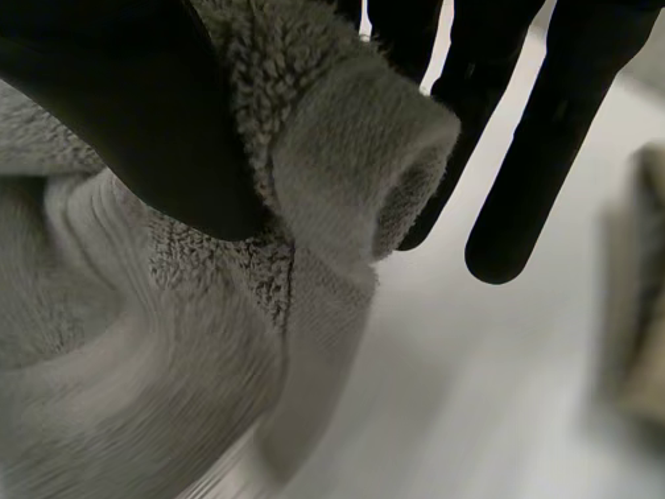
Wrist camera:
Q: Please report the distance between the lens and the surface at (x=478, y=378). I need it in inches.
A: 10.4 inches.
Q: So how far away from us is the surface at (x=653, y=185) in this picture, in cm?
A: 30.2 centimetres.
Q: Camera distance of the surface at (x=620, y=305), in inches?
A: 11.8 inches.
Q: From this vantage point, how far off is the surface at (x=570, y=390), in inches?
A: 10.5 inches.
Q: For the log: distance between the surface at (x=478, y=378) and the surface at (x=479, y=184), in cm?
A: 13.9 centimetres.
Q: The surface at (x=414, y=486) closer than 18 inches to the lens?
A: Yes.
